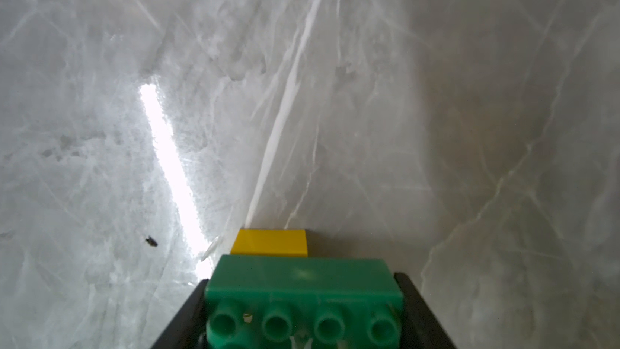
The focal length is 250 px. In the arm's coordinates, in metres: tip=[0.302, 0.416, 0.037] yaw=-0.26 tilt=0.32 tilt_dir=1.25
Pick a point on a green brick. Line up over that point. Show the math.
Green brick: pixel (304, 289)
Where the gripper would land: (287, 294)
Gap right in the image: about 0.005 m
Gap up in the image: about 0.013 m
Image right, in the arm's axes = (cos(yaw), sin(yaw)) = (cos(-0.26), sin(-0.26)) = (0.966, -0.257)
Image up, in the arm's axes = (-sin(yaw), cos(yaw)) = (0.257, 0.966)
Move = gap right * image right + gap up * image up = 0.005 * (0.966, -0.257) + 0.013 * (0.257, 0.966) = (0.008, 0.011) m
Goal = tip + move = (0.302, 0.416) + (0.008, 0.011) = (0.310, 0.427) m
Length of the move = sqrt(0.008^2 + 0.011^2) = 0.014 m
Lined up before the move (within 0.02 m)? 0.014 < 0.02, so yes
